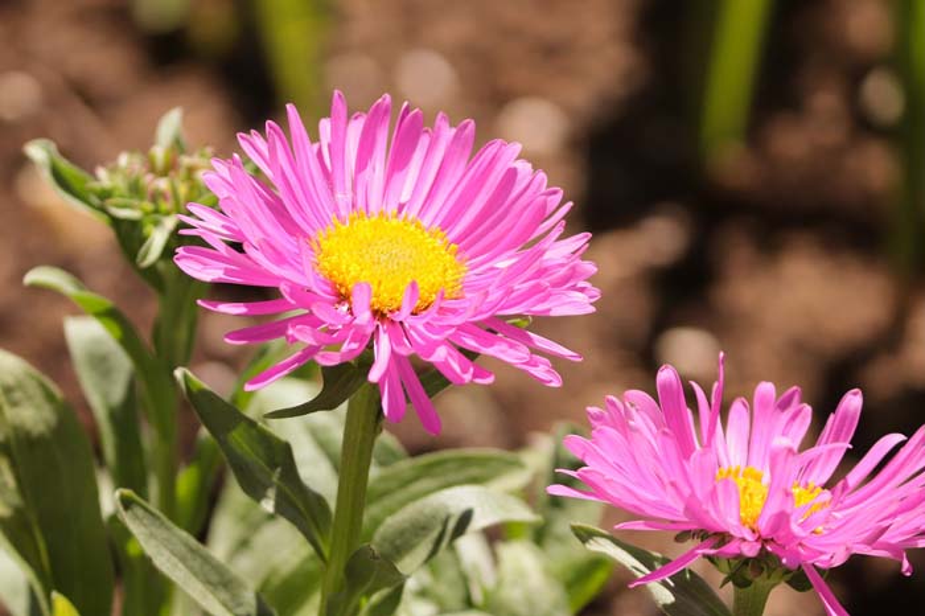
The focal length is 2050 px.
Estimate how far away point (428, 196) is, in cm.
20.5
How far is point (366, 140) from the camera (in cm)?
20.2
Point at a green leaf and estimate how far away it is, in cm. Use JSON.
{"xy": [260, 463], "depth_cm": 20.2}
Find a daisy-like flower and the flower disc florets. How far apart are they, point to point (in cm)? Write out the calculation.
Daisy-like flower: pixel (390, 247), depth ≈ 19.6 cm
Flower disc florets: pixel (389, 261), depth ≈ 19.2 cm
Gap in the image plane ≈ 0.1 cm
Depth gap = 19.6 - 19.2 = 0.4 cm
Distance = √(gap in the image plane² + depth gap²) = √(0.1² + 0.4²) = 0.4 cm
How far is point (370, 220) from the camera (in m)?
0.200
